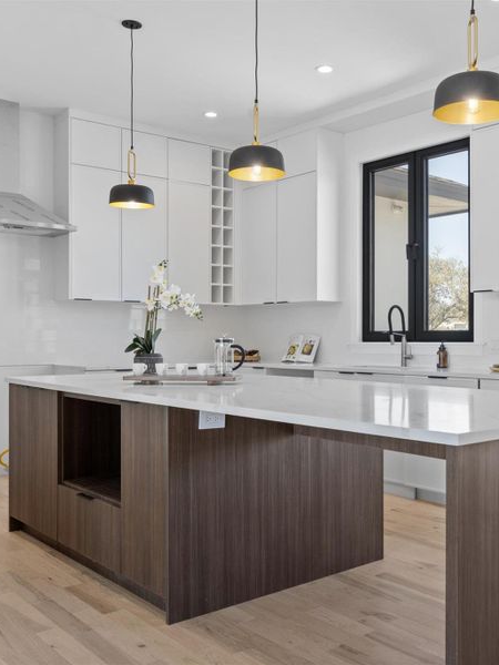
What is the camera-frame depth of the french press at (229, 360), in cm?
341.0
